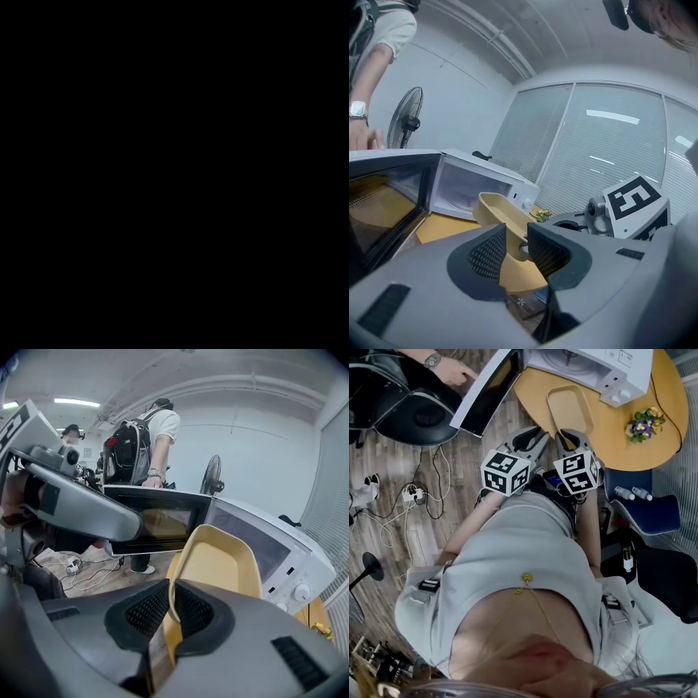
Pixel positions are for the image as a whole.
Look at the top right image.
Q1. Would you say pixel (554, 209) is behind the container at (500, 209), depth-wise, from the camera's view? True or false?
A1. true

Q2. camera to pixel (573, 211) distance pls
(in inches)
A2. approx. 33.7 in

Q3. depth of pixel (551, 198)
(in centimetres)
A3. approx. 99.5 cm

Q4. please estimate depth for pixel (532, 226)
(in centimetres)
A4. approx. 10.0 cm

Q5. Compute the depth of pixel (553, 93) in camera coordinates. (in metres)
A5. approx. 1.240 m

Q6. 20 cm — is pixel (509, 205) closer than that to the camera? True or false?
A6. false

